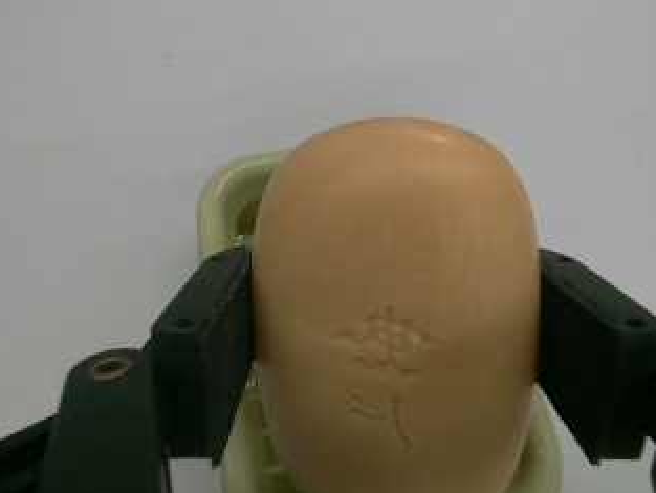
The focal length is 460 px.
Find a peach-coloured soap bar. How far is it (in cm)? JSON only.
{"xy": [395, 265], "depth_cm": 7.6}
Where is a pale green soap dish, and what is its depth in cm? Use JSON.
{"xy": [252, 475], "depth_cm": 11.2}
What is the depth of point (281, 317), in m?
0.082
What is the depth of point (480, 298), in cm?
7.7
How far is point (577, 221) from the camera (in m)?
0.178
